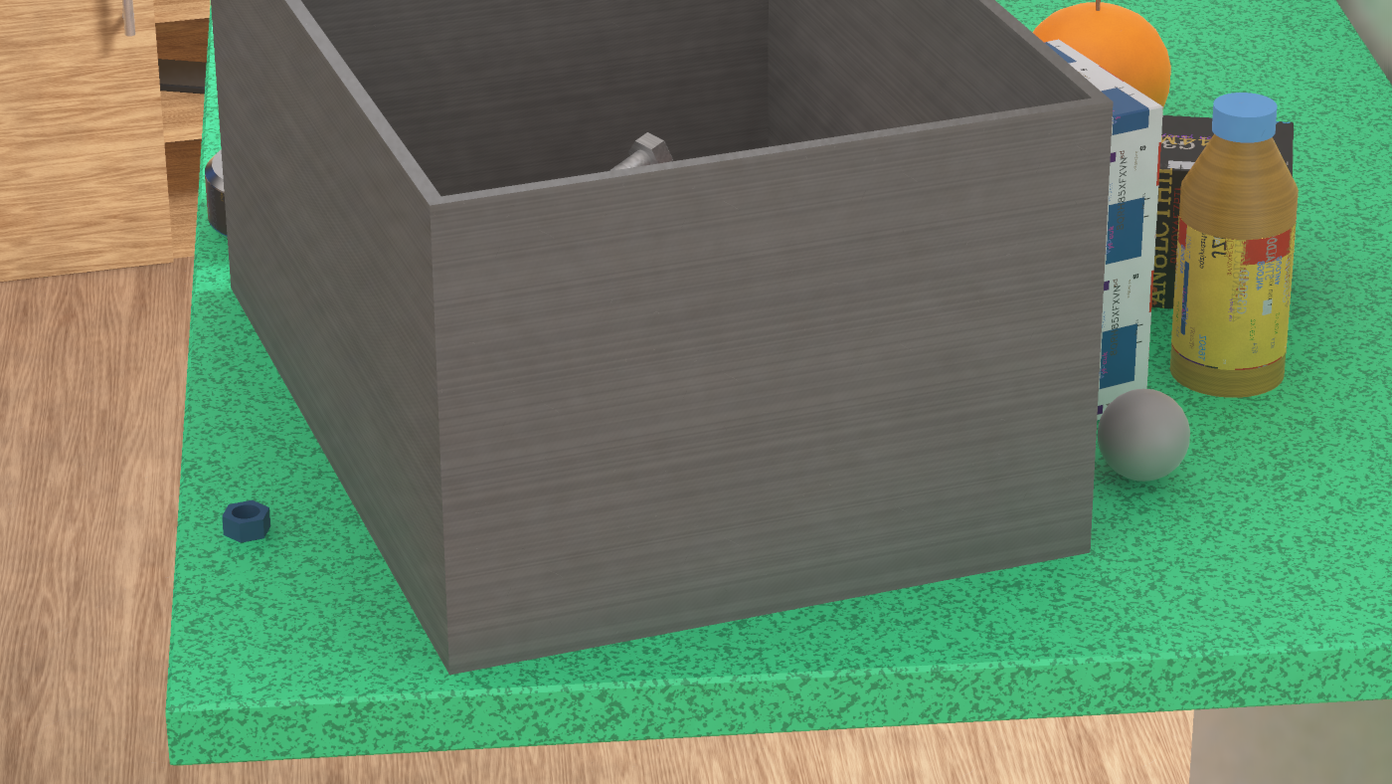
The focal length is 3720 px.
Relative to the camera, the bottle near [1235, 256] sits at a depth of 1.8 metres.
The range from the camera to the ball near [1143, 435] is 1.7 metres.
The distance from the camera to the nut near [246, 521] is 1.7 metres.
Measured from the camera, pixel [465, 504] is 1.6 metres away.
Pixel [896, 294] lies at roughly 1.6 metres from the camera.
